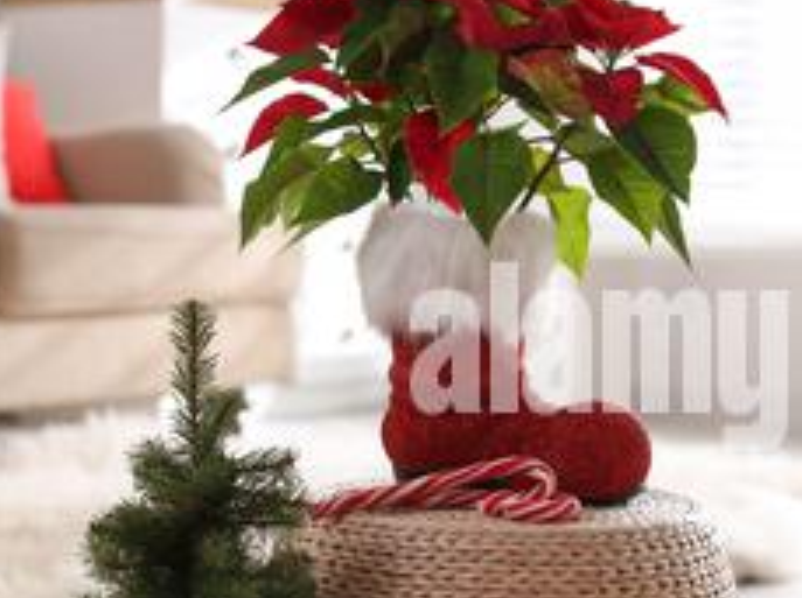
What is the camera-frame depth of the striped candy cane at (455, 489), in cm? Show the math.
Edges: (314, 502), (582, 506)
True size parallel to the image plane ≈ 20.4 cm
Apparent size = √((582 − 314)² + (506 − 502)²) = 268 px
Focal length ≈ 2330 px
Distance from the camera = focal length × true size / apparent size = 2330 × 20.4 / 268 = 177.4 cm
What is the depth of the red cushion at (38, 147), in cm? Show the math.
Edges: (10, 75), (42, 204)
True size parallel to the image plane ≈ 25.2 cm
Apparent size = √((42 − 10)² + (204 − 75)²) = 133 px
Distance from the camera = focal length × true size / apparent size = 2330 × 25.2 / 133 = 441.5 cm
